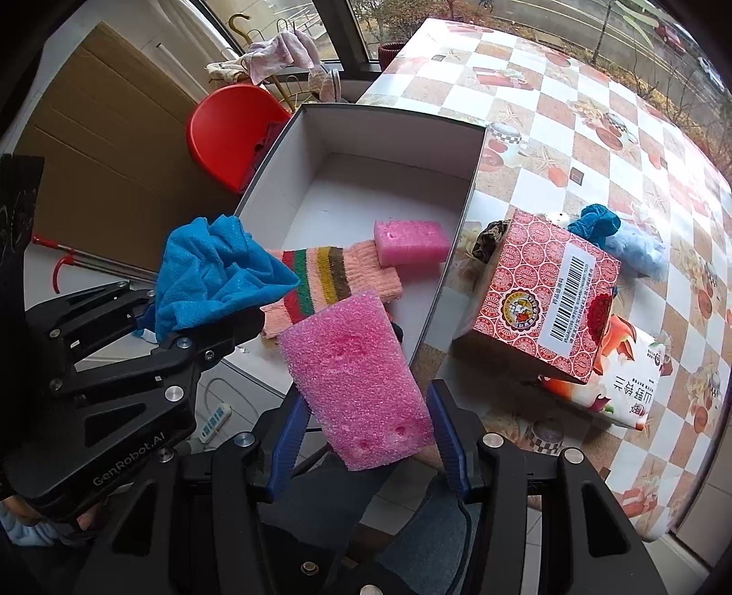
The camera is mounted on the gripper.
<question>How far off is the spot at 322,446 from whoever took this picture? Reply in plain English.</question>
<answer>845 millimeters or so.</answer>
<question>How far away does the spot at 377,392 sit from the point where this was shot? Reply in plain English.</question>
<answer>102 millimeters or so.</answer>
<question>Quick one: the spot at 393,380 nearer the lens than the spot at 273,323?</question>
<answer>Yep</answer>
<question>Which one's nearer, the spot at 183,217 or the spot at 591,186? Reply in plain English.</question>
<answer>It looks like the spot at 591,186 is nearer.</answer>
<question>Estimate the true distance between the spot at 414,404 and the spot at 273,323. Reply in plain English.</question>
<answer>Approximately 191 millimeters.</answer>
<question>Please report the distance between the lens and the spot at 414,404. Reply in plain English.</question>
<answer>Somewhere near 102 millimeters.</answer>
